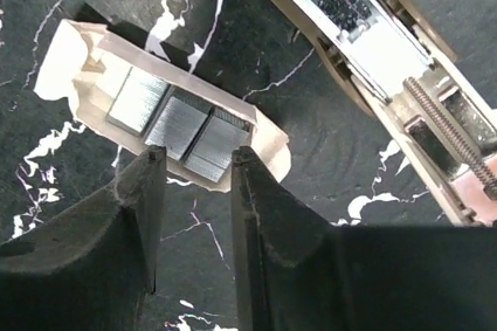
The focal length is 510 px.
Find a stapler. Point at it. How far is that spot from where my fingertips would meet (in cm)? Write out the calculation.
Where the fingertips would meet: at (195, 156), depth ≈ 14.9 cm
Stapler: at (387, 56), depth ≈ 13.3 cm
Ahead = object depth - fingertip depth = 13.3 - 14.9 = -1.6 cm
Right of the fingertips ≈ 5.1 cm
Down from the fingertips ≈ -2.8 cm
Straight-line distance = sqrt(ahead^2 + right^2 + down^2) = sqrt((-1.6)^2 + 5.1^2 + (-2.8)^2) = 6.0 cm
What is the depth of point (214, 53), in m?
0.16
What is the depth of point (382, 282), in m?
0.03
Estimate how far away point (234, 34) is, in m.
0.15
